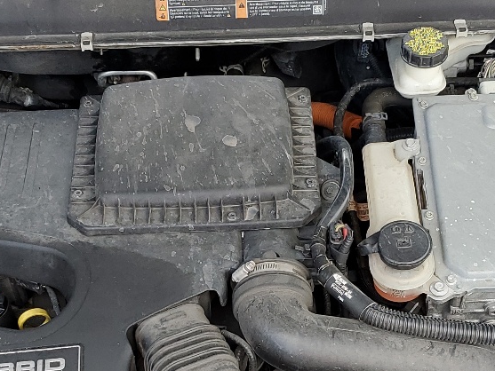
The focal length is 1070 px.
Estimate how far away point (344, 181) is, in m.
1.088
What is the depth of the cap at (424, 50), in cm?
118.8
